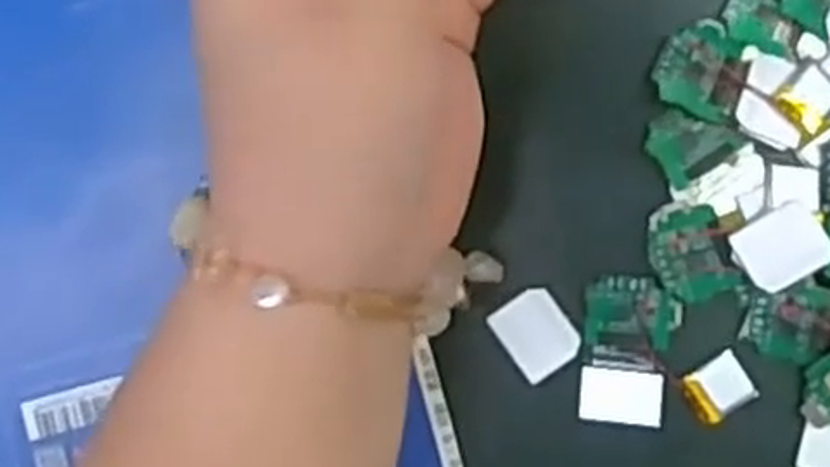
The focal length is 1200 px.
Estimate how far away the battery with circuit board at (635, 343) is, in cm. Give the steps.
Edge pixels: (637, 276), (623, 426)
Real span ≈ 4.0 cm
Apparent span = √((637 - 623)² + (426 - 276)²) = 151 px
Depth = focal length × real span / apparent span = 1200 × 4.0 / 151 = 31.8 cm
